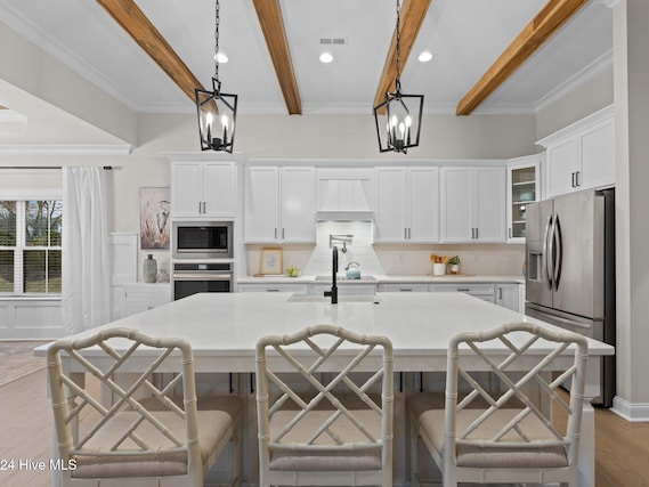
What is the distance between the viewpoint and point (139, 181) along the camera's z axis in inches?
212

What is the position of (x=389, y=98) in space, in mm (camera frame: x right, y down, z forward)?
(344, -763, 2164)

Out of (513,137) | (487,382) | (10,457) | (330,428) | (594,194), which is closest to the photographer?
(330,428)

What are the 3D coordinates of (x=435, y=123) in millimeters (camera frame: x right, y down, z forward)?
(1420, -1534, 5242)

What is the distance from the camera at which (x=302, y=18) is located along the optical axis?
3.23m

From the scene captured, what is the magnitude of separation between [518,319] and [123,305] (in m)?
4.58

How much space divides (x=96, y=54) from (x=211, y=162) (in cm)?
146

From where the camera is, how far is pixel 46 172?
558 cm

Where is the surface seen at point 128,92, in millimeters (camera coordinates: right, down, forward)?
(-2281, -1754, 4885)

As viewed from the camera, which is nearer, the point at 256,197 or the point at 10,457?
the point at 10,457

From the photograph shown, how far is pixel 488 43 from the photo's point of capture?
3.57 metres

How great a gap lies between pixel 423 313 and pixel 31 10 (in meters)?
3.61

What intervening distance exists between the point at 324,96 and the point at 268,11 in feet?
6.70

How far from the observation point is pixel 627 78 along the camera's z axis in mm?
2913

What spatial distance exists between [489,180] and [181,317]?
13.5 feet

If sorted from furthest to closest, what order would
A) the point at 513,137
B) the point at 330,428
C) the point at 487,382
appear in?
the point at 513,137, the point at 487,382, the point at 330,428

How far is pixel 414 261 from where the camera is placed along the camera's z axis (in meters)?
5.28

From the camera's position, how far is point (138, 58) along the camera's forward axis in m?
4.02

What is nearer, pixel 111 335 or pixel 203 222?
pixel 111 335

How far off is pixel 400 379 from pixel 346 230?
3351 millimetres

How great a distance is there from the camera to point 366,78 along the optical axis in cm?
436

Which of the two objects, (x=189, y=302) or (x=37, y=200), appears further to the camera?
(x=37, y=200)

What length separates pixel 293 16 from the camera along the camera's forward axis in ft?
10.5
